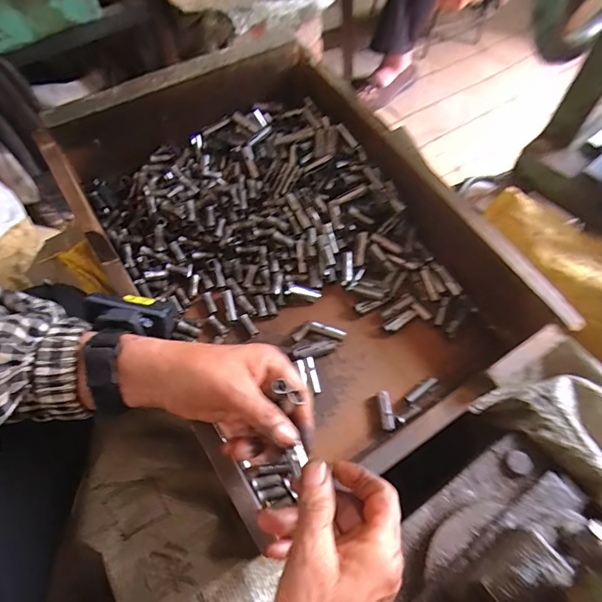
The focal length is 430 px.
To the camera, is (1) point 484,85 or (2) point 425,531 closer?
(2) point 425,531

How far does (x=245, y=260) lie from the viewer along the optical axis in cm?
47.6

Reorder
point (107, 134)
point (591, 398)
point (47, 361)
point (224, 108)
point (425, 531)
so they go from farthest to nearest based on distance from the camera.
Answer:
point (224, 108), point (107, 134), point (591, 398), point (425, 531), point (47, 361)

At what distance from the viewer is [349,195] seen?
0.482 meters

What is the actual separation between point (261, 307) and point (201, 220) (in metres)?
0.116

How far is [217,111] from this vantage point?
52.1 cm

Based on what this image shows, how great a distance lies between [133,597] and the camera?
0.351m

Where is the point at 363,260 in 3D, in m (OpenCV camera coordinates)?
(0.070, -0.045, 0.477)

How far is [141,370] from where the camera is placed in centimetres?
31.7

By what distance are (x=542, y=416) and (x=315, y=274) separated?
0.840 ft

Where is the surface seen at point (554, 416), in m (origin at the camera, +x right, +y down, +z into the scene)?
(0.224, 0.102, 0.379)

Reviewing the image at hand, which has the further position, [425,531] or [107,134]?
[107,134]

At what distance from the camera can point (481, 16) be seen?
1.402m

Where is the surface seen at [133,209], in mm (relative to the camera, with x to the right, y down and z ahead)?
(-184, -100, 470)

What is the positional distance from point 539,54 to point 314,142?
0.272 metres

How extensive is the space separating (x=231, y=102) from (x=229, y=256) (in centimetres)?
19.9

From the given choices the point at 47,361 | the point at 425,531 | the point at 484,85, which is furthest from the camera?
the point at 484,85

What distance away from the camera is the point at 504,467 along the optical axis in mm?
374

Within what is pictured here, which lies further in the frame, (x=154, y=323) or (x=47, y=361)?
(x=154, y=323)

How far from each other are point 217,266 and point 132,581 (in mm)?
297

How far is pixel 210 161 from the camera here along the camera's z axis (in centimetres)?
51.7

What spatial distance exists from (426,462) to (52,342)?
0.362 metres

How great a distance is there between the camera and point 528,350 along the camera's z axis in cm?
37.5
